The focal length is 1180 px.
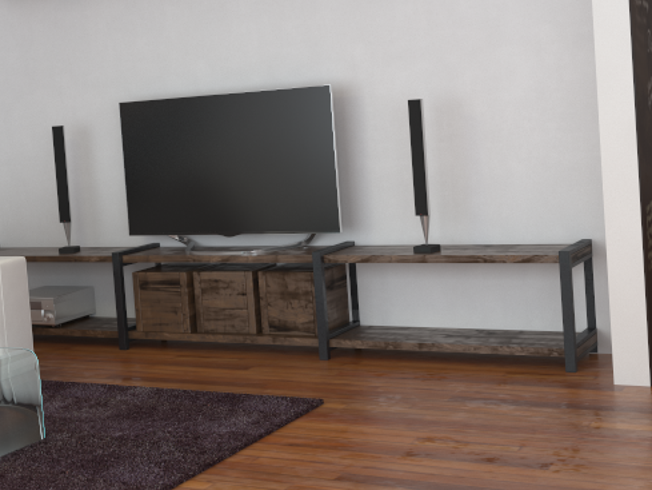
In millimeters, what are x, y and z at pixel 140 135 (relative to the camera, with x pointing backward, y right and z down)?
(-6058, -960, -566)

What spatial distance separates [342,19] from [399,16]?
0.30 metres

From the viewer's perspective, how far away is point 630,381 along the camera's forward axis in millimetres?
4778

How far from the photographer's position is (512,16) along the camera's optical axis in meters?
5.32

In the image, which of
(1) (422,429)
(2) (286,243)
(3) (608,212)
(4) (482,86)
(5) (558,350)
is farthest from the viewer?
(2) (286,243)

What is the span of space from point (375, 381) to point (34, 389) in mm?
1488

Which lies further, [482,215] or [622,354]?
[482,215]

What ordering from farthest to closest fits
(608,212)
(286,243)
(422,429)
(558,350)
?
(286,243) > (558,350) > (608,212) > (422,429)

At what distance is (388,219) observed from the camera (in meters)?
5.72

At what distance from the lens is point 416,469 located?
3.86 meters

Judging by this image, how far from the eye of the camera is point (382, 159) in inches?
224

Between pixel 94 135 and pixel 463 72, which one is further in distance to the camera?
pixel 94 135

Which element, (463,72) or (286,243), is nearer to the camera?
(463,72)

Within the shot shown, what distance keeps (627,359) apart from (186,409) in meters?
1.74

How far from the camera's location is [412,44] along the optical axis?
18.2ft

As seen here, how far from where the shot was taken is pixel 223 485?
12.4 feet

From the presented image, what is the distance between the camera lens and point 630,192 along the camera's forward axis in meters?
4.67

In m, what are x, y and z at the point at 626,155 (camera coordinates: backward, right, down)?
(-4.66, 1.15, -0.35)

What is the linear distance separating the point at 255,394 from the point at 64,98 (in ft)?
8.01

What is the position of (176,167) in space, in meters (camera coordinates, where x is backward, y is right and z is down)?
(-5.99, -0.76, -0.39)

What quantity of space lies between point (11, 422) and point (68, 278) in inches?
97.9

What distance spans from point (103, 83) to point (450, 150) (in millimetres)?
2012

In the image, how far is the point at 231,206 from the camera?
231 inches
